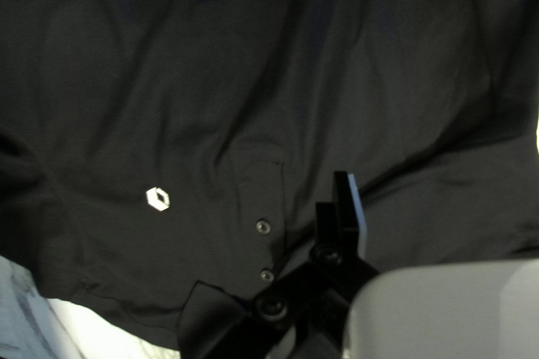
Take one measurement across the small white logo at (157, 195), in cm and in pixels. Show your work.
Real span: about 2.1 cm
Edges: (155, 187), (161, 211)
Span in pixels = sqrt((161 - 155)^2 + (211 - 187)^2) = 25 px
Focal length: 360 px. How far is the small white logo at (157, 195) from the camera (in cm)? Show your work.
Depth = focal length * real span / span in pixels = 360 * 2.1 / 25 = 30.2 cm
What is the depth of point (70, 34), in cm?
24.5
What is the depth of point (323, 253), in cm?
10.2
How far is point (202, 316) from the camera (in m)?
0.343
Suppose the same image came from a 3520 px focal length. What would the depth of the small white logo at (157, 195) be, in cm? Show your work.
Depth = focal length * real span / span in pixels = 3520 * 2.1 / 25 = 295.7 cm
